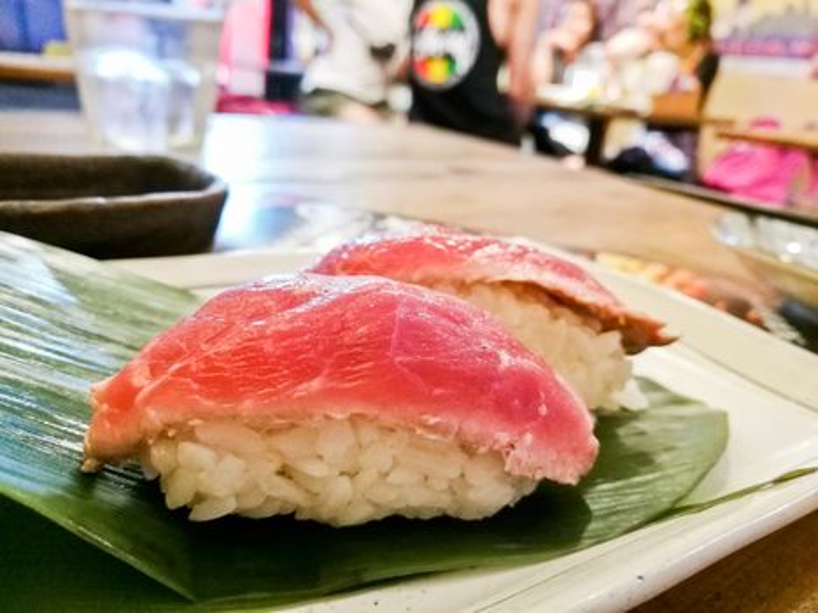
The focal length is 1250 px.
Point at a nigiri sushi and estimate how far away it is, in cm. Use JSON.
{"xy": [340, 407], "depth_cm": 17.1}
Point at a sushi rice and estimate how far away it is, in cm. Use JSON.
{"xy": [328, 472], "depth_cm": 17.4}
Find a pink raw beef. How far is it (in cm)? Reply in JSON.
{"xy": [491, 270], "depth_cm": 21.9}
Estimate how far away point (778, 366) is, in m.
0.25
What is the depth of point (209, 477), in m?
0.17
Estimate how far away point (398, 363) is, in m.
0.17
